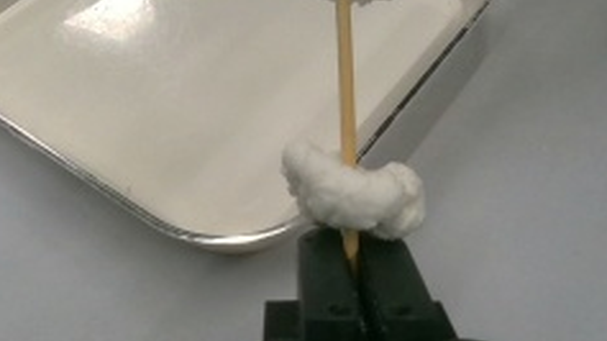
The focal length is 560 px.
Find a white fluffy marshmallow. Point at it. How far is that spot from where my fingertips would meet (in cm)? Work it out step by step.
Where the fingertips would meet: at (337, 275), depth ~ 11.4 cm
White fluffy marshmallow: at (354, 198), depth ~ 7.8 cm
Ahead = object depth - fingertip depth = 7.8 - 11.4 = -3.6 cm
Right of the fingertips ~ 0.0 cm
Down from the fingertips ~ -1.3 cm
Distance = sqrt(ahead**2 + right**2 + down**2) = sqrt((-3.6)**2 + 0.0**2 + (-1.3)**2) = 3.8 cm
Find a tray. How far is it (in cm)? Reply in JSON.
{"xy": [137, 42], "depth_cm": 18.6}
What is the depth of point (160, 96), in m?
0.174
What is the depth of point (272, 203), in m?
0.154
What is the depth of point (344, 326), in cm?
7.2
